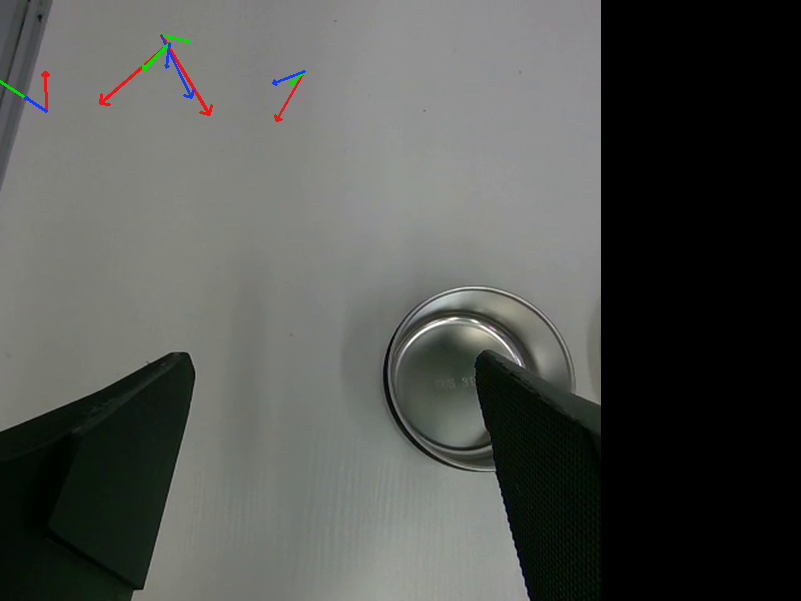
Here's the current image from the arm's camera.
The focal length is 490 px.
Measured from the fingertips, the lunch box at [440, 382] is 23.5 cm away.
